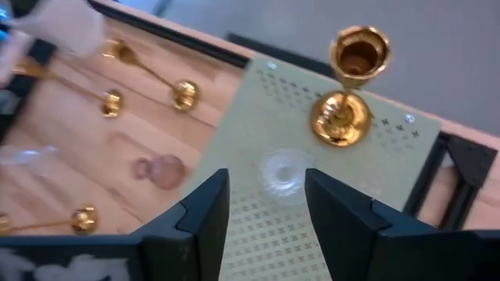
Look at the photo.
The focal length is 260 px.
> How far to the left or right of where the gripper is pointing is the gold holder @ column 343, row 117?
0.090 metres right
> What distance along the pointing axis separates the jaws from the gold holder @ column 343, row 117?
0.167 metres
